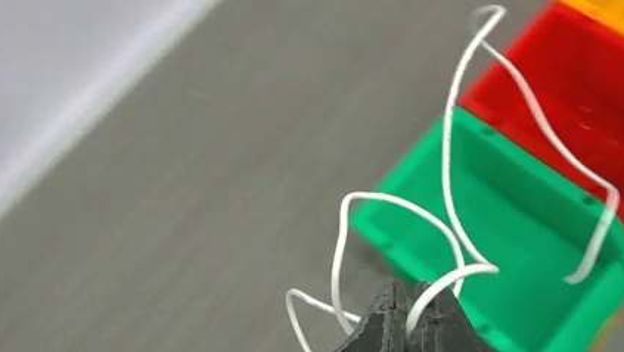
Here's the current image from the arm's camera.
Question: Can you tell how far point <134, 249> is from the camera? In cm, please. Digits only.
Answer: 59.8

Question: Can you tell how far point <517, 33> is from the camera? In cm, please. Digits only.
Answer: 57.6

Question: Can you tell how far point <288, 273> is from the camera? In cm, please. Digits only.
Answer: 54.1

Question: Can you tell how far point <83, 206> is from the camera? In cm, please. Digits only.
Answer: 63.8

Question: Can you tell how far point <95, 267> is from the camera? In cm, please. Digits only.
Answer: 60.3

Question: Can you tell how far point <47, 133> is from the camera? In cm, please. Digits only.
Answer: 68.3

